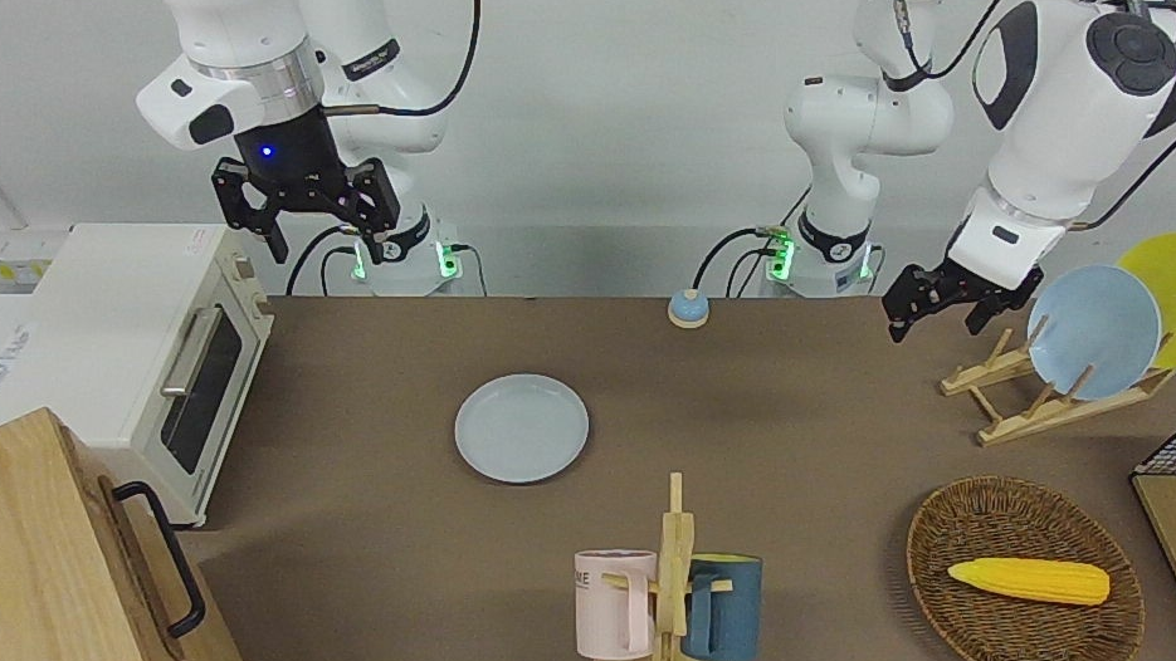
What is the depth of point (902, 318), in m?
0.81
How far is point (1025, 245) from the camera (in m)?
0.65
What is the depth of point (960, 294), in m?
0.77
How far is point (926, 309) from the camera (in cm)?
78.7
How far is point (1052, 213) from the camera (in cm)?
64.1
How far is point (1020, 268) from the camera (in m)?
0.65
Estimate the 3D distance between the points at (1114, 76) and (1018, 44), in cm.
10.0
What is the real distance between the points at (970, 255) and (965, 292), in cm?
11.4
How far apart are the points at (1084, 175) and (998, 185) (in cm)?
6.6
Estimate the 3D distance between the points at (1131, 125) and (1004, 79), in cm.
10.8
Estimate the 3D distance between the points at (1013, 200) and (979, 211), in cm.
2.8
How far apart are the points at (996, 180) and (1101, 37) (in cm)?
12.5
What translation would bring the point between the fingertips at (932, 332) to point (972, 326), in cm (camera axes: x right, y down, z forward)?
4.3, -0.6, -0.4
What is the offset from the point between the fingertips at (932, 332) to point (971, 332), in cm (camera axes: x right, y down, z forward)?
4.4, 0.0, 0.1
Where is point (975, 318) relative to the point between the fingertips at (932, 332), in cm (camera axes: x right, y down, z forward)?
4.3, -1.4, -0.9
